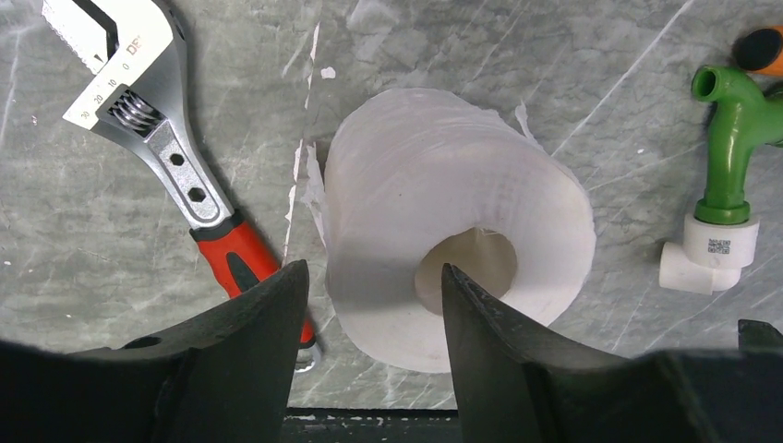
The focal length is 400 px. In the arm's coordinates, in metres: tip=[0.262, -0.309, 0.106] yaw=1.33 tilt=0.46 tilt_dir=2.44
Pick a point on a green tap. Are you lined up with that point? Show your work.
Green tap: pixel (746, 125)
Where the gripper would land: (374, 270)
Gap right in the image ≈ 0.230 m
Gap up in the image ≈ 0.032 m
Image right, in the arm's axes = (cos(yaw), sin(yaw)) = (cos(1.33), sin(1.33)) = (0.238, 0.971)
Image up, in the arm's axes = (-sin(yaw), cos(yaw)) = (-0.971, 0.238)
Move = gap right × image right + gap up × image up = 0.230 × (0.238, 0.971) + 0.032 × (-0.971, 0.238) = (0.024, 0.231) m
Goal = tip + move = (0.262, -0.309) + (0.024, 0.231) = (0.286, -0.078) m
Distance to move = √(0.024² + 0.231²) = 0.232 m
Lined up (within 0.02 m)? 0.232 ≥ 0.02, so no
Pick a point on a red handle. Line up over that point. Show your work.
Red handle: pixel (237, 254)
Where the gripper would land: (374, 270)
Gap right in the image ≈ -0.064 m
Gap up in the image ≈ -0.036 m, after correcting for the viewing angle (in raw pixels, the point is above the landing spot)
Image right, in the arm's axes = (cos(yaw), sin(yaw)) = (cos(1.33), sin(1.33)) = (0.238, 0.971)
Image up, in the arm's axes = (-sin(yaw), cos(yaw)) = (-0.971, 0.238)
Move = gap right × image right + gap up × image up = -0.064 × (0.238, 0.971) + (-0.036) × (-0.971, 0.238) = (0.020, -0.071) m
Goal = tip + move = (0.262, -0.309) + (0.020, -0.071) = (0.282, -0.380) m
Distance to move = √(0.020² + (-0.071)²) = 0.074 m
Lined up before moving (within 0.02 m)? 0.074 ≥ 0.02, so no
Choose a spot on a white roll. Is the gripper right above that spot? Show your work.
White roll: pixel (439, 177)
Where the gripper would land: (374, 270)
Gap right in the image ≈ 0.019 m
Gap up in the image ≈ 0.039 m
Image right, in the arm's axes = (cos(yaw), sin(yaw)) = (cos(1.33), sin(1.33)) = (0.238, 0.971)
Image up, in the arm's axes = (-sin(yaw), cos(yaw)) = (-0.971, 0.238)
Move = gap right × image right + gap up × image up = 0.019 × (0.238, 0.971) + 0.039 × (-0.971, 0.238) = (-0.033, 0.028) m
Goal = tip + move = (0.262, -0.309) + (-0.033, 0.028) = (0.229, -0.281) m
Distance to move = √((-0.033)² + 0.028²) = 0.043 m
Lined up (within 0.02 m)? 0.043 ≥ 0.02, so no
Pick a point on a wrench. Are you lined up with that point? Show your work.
Wrench: pixel (123, 36)
Where the gripper would land: (374, 270)
Gap right in the image ≈ -0.093 m
Gap up in the image ≈ 0.076 m
Image right, in the arm's axes = (cos(yaw), sin(yaw)) = (cos(1.33), sin(1.33)) = (0.238, 0.971)
Image up, in the arm's axes = (-sin(yaw), cos(yaw)) = (-0.971, 0.238)
Move = gap right × image right + gap up × image up = -0.093 × (0.238, 0.971) + 0.076 × (-0.971, 0.238) = (-0.096, -0.072) m
Goal = tip + move = (0.262, -0.309) + (-0.096, -0.072) = (0.166, -0.381) m
Distance to move = √((-0.096)² + (-0.072)²) = 0.120 m
Lined up (within 0.02 m)? 0.120 ≥ 0.02, so no
